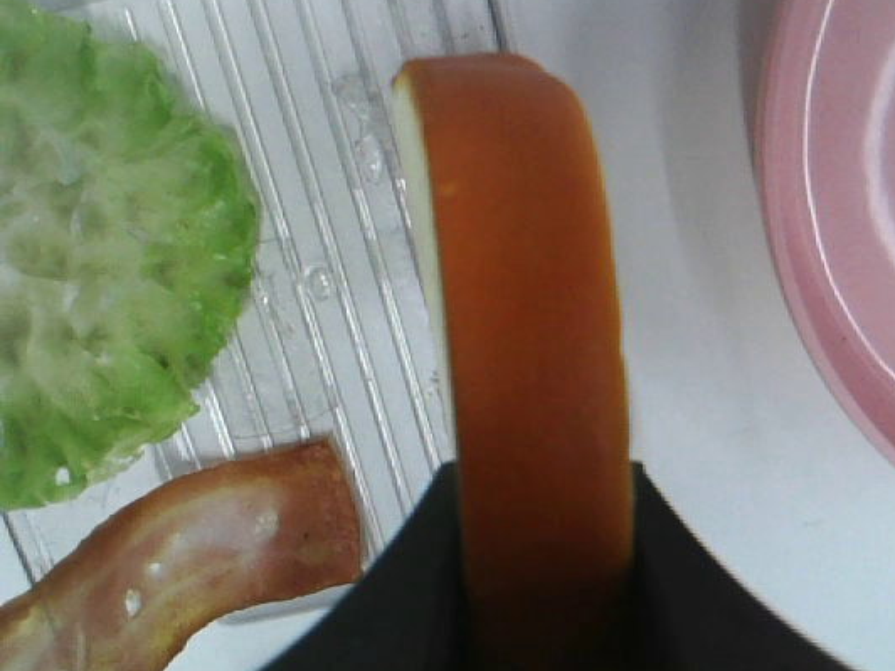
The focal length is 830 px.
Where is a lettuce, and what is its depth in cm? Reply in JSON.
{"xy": [128, 204], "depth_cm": 20.6}
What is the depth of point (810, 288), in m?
0.20
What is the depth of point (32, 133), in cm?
19.5
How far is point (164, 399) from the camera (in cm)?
21.3
